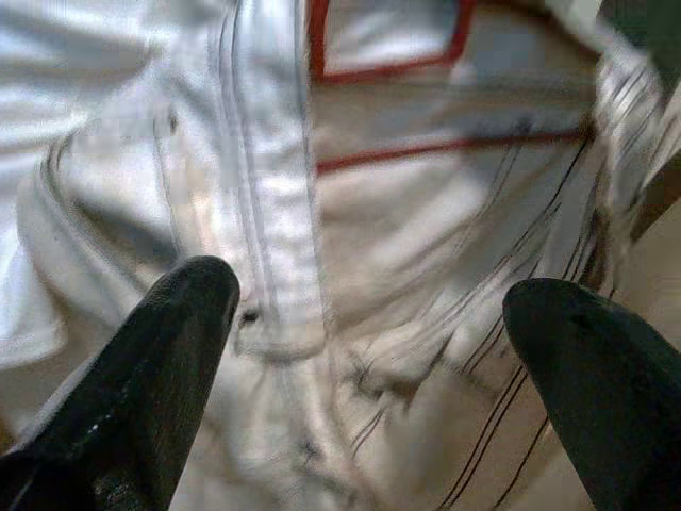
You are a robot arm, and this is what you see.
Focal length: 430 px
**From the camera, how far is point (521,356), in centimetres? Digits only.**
9.8

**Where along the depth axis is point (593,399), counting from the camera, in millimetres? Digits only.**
74

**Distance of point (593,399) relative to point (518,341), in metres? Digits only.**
0.026

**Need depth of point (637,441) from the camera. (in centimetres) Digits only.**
6.4

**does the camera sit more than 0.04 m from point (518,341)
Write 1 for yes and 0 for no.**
1

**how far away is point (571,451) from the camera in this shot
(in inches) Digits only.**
3.2

